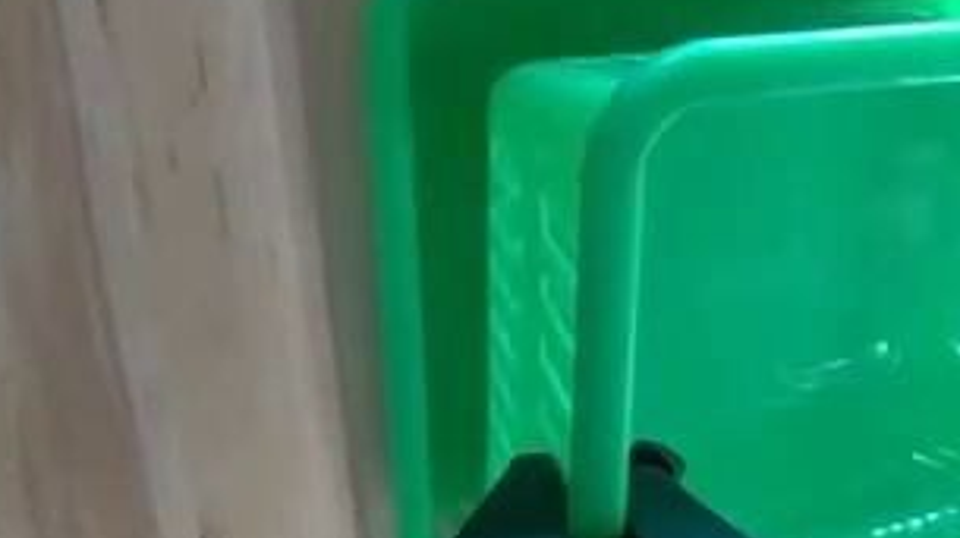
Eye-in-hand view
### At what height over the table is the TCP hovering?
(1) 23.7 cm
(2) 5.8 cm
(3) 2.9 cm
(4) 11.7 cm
(1)

